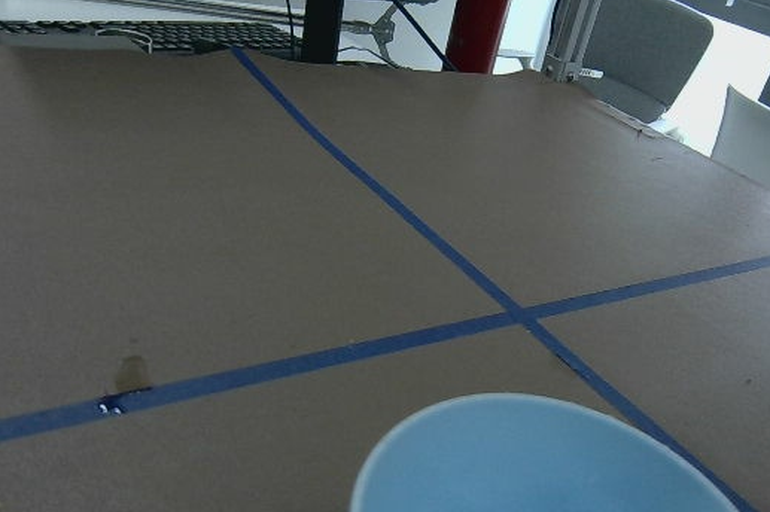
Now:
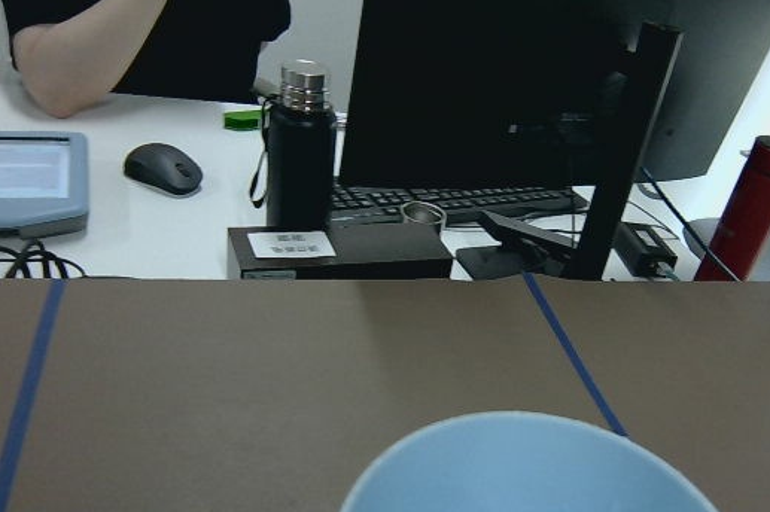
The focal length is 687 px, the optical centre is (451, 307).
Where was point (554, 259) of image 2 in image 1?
hidden
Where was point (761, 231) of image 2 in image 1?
[491, 36]
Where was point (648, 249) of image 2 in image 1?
hidden
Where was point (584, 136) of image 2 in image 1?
out of view
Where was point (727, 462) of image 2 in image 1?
[462, 177]
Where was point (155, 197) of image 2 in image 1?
out of view
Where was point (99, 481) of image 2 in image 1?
out of view
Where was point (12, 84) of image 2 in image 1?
out of view
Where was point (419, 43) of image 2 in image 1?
out of view
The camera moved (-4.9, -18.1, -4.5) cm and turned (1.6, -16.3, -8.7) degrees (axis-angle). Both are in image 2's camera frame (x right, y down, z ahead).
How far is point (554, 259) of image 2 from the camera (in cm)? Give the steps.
In image 1: hidden, so can't triangulate
Depth by eye ≈ 81.8 cm
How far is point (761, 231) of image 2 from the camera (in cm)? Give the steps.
In image 1: (491, 36)
Lens distortion: small
With the camera's turn undone = (491, 36) rotated by (-1.6, 16.3, 8.7) degrees = (737, 65)
Parallax in y = 65 - 231 = -166 px
Pixels from centre = 65 - 307 = -242 px
Depth = (focal length · move down - pixels from centre · move ahead) / parallax = (687 · (-18.1) - (-242) · (-4.5)) / (-166) = (-12434.7 - 1089) / (-166) = -13523.7 / (-166) = 81.5 cm
